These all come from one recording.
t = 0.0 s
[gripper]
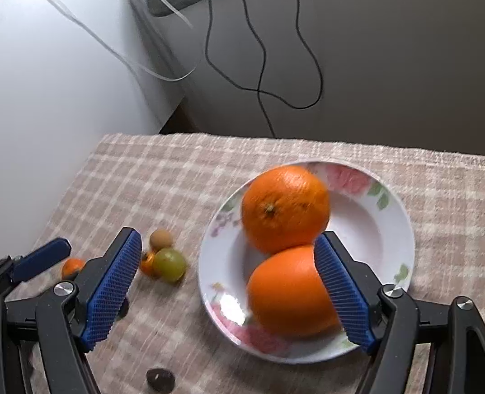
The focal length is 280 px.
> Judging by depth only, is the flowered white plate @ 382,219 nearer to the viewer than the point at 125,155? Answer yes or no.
Yes.
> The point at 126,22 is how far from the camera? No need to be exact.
51 centimeters.
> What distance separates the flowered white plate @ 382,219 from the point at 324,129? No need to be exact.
48 centimeters.
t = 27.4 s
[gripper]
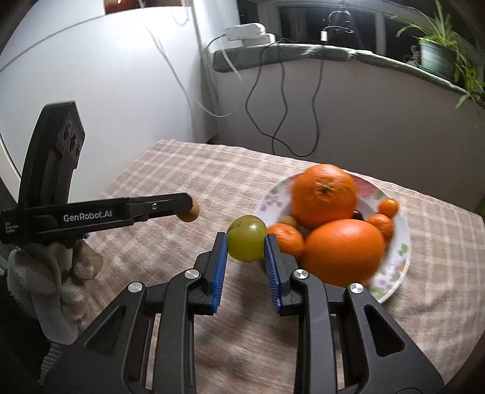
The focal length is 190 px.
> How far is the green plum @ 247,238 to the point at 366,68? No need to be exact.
51 centimeters.
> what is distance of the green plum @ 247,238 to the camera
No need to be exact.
12 centimeters.
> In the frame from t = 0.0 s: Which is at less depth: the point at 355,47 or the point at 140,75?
The point at 355,47.
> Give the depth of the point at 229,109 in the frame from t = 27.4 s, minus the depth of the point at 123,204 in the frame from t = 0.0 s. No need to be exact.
24 centimeters.
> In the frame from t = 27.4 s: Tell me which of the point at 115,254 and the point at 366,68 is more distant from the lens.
The point at 366,68.
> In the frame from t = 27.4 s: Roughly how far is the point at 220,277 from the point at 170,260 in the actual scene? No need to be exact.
15 centimeters.
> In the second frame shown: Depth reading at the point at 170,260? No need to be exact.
20 centimeters.
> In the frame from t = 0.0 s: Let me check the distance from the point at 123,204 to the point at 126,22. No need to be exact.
45 centimeters.
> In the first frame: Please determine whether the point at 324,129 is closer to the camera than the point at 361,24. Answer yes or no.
No.
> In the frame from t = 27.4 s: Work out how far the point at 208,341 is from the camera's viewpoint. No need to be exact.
13 centimeters.
